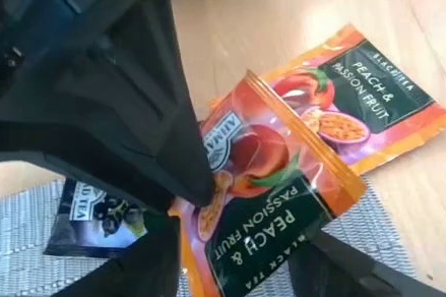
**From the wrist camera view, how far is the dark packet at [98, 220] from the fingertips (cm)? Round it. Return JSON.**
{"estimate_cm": 7}

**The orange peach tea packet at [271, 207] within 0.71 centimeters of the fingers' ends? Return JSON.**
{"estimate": false}

